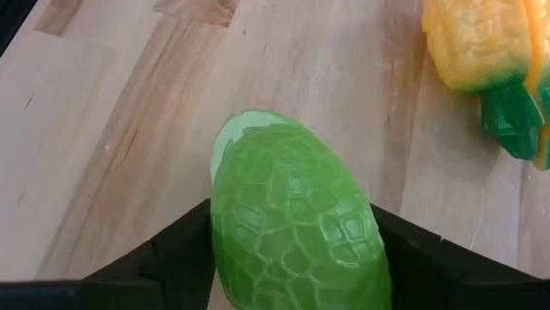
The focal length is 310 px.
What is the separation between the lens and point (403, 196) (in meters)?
0.119

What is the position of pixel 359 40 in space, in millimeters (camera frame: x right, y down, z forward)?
(37, -51, 141)

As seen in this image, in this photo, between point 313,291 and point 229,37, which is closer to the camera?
point 313,291

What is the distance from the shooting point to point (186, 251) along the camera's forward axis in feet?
0.226

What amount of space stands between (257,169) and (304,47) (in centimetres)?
8.2

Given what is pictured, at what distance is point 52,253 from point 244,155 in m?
0.086

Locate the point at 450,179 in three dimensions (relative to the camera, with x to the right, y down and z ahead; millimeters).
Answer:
(67, 9, 121)

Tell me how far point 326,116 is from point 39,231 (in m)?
0.118

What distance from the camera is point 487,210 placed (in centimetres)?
11.8

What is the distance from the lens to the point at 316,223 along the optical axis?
0.072 meters

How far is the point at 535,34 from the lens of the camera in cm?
9.8

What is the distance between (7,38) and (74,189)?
8.4cm

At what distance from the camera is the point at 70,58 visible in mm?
136

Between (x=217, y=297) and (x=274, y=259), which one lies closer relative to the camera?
(x=274, y=259)

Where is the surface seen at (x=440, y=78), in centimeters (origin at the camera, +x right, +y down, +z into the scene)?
(7.1, -3.3, 13.5)

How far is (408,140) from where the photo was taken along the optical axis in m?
0.126

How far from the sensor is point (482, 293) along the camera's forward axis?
0.055 metres

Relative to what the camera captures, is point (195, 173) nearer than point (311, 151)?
No

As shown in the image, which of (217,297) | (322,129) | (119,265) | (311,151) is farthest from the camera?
(322,129)

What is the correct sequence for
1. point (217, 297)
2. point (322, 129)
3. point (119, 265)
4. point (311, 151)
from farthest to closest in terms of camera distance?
point (322, 129)
point (217, 297)
point (311, 151)
point (119, 265)

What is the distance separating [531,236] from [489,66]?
2.48 inches

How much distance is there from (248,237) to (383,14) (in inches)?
4.87

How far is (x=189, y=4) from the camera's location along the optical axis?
146mm
